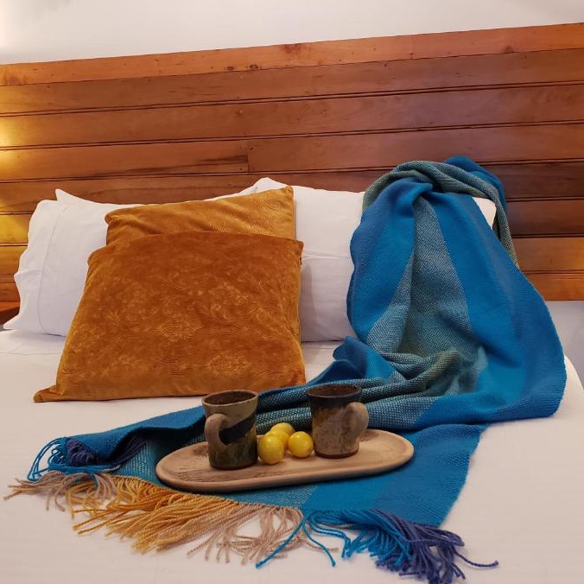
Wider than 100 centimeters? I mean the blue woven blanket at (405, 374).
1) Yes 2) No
2)
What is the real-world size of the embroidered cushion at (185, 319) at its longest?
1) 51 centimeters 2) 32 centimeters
1)
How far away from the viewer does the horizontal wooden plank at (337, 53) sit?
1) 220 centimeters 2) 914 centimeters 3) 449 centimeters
1)
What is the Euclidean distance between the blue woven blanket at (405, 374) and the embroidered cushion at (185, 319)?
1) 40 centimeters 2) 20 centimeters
1)
